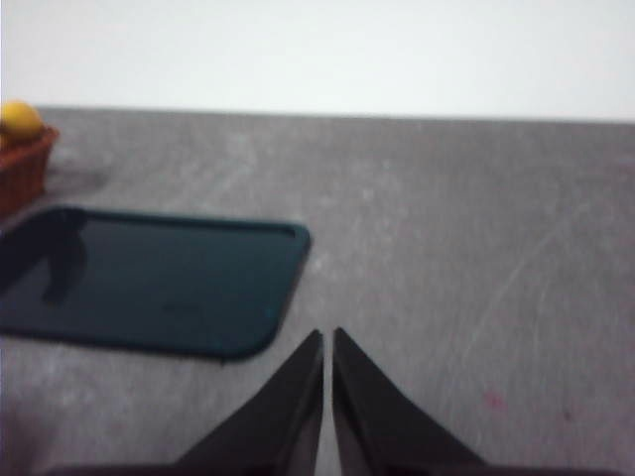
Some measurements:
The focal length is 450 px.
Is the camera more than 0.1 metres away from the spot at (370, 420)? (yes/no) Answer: No
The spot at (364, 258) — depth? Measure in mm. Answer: 369 millimetres
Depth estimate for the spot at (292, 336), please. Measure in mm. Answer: 294 millimetres
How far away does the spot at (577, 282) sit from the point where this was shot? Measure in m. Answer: 0.34 metres
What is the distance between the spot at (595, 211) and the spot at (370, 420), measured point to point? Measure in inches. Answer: 17 inches
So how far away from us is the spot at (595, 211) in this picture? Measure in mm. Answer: 426 millimetres
